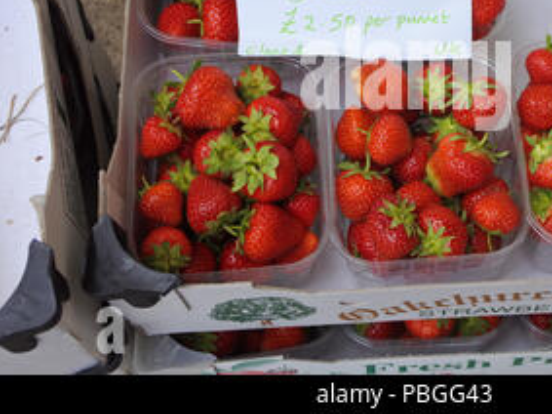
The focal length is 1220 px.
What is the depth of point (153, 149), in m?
0.675
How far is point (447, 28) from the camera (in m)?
0.701
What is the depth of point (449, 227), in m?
0.655
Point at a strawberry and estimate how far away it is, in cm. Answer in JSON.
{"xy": [461, 165], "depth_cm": 66.2}
